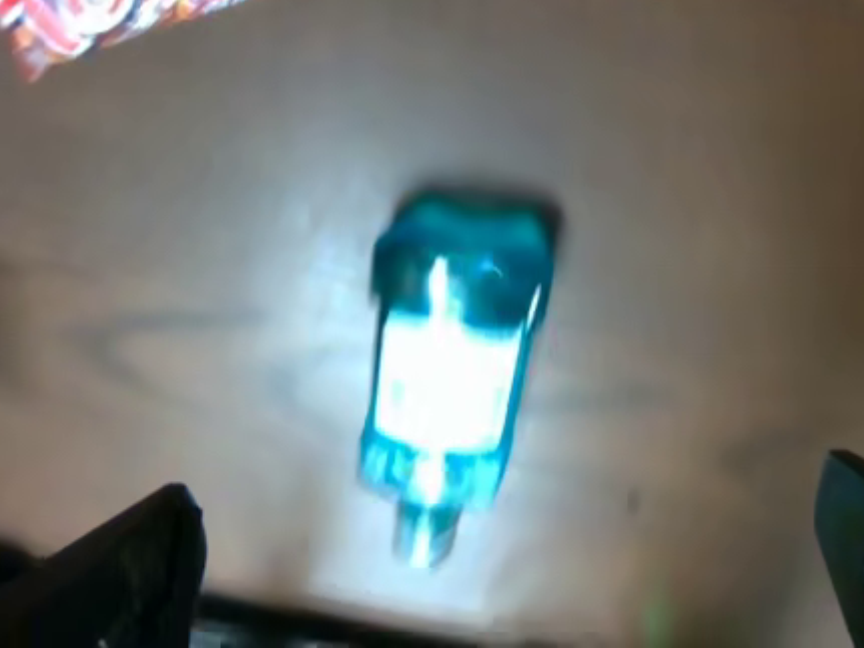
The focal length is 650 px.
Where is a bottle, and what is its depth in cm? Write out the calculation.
Pixel: (464, 253)
Endpoints: (375, 376), (521, 385)
Span in pixels = √((521 - 375)² + (385 - 376)²) = 146 px
True span ≈ 6.6 cm
Depth = focal length × true span / span in pixels = 650 × 6.6 / 146 = 29.4 cm
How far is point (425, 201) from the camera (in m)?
0.29
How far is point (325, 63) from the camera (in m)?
0.27
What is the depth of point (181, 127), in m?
0.28
